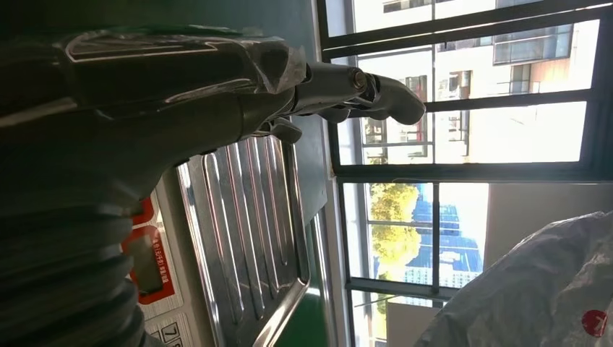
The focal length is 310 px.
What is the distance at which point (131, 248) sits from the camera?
0.25m
